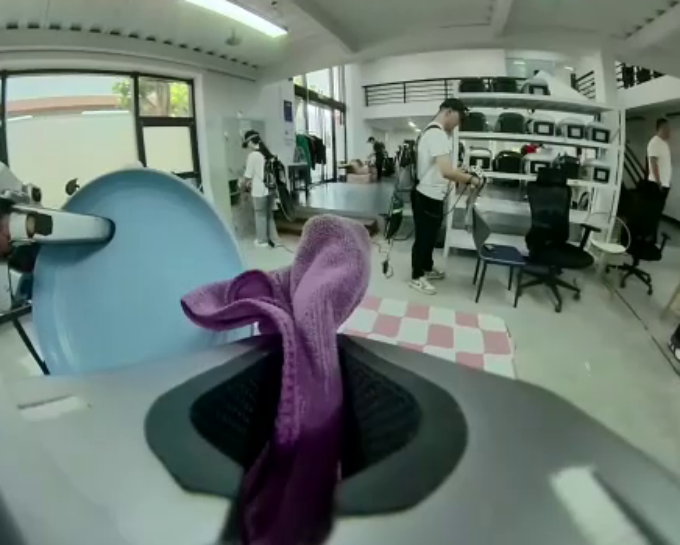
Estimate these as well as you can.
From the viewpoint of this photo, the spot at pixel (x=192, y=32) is 1.58 meters away.
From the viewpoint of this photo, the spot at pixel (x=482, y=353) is 0.51 meters away.
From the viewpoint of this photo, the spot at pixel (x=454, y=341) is 0.55 meters away.
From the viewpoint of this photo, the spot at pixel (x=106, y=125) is 1.71 meters away.
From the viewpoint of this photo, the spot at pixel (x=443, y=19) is 1.72 meters away.
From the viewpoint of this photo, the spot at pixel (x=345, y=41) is 2.12 meters away.
